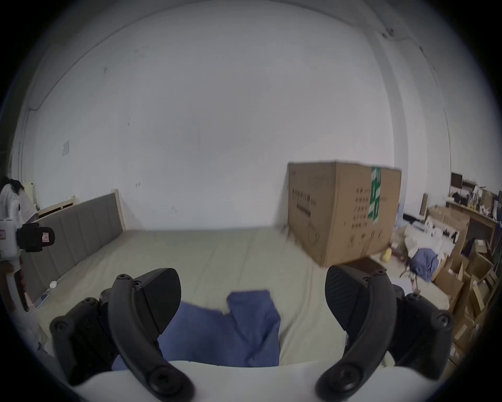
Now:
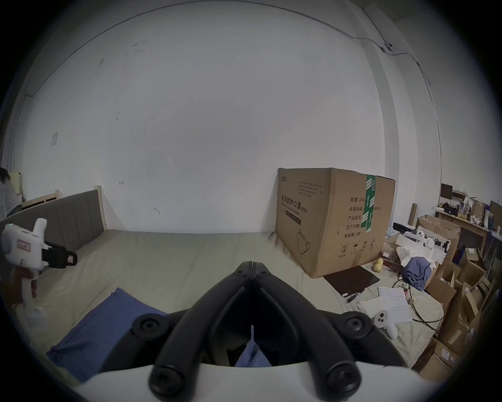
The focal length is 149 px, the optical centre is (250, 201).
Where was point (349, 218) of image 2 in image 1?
[356, 209]
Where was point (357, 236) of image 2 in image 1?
[364, 227]
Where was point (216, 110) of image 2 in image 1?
[224, 111]
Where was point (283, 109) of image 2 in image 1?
[289, 105]
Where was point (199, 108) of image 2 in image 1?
[208, 110]
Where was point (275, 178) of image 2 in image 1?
[285, 172]
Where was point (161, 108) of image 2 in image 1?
[171, 113]
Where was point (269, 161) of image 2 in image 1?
[278, 156]
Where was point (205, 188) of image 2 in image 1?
[219, 186]
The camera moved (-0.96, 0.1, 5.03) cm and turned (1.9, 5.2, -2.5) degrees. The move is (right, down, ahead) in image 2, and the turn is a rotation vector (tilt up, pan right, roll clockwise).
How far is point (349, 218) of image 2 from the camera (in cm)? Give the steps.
Match in image 1: (356, 209)
Lens distortion: too large to triangulate
Depth by eye ~ 55.8 cm
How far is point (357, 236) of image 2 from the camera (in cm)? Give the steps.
Match in image 1: (364, 227)
Lens distortion: too large to triangulate
Depth by eye ~ 58.9 cm
